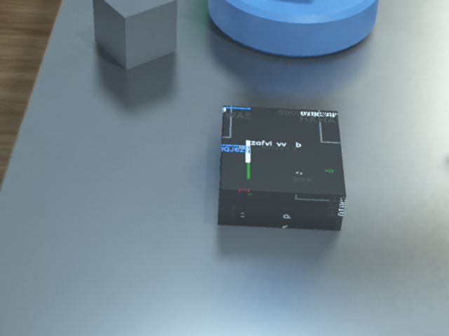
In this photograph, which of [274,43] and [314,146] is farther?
[274,43]

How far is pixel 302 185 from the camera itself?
0.555m

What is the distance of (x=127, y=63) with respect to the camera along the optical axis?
0.678 m

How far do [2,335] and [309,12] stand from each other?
12.55 inches

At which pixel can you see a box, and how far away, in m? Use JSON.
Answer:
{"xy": [280, 169], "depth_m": 0.565}

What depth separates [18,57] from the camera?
1913 millimetres

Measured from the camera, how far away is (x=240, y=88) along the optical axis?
670 mm

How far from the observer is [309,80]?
2.235ft

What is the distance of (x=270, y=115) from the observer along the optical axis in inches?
23.74

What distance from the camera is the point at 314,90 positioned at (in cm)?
67.2

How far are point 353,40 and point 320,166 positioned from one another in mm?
171

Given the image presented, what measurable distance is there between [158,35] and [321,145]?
0.165 metres

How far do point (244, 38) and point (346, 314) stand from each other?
0.254m

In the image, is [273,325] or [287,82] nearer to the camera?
[273,325]

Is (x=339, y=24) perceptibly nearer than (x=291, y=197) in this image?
No

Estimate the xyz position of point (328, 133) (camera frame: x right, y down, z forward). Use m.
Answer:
(0.063, -0.021, 0.592)

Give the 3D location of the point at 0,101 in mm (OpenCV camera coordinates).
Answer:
(-415, -123, 1804)

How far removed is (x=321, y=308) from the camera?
52.3 centimetres
